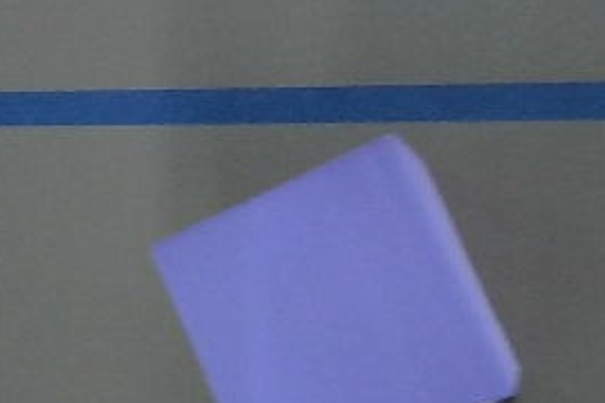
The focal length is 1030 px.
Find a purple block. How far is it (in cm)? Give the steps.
Position in the image: (339, 323)
Opposite edges: (204, 369), (468, 257)
Apparent span = sqrt((468 - 204)^2 + (369 - 257)^2) = 287 px
True span: about 6.3 cm
Distance from the camera = focal length * true span / apparent span = 1030 * 6.3 / 287 = 22.6 cm
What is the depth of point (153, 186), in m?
0.293
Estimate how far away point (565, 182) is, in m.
0.275
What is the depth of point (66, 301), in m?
0.297
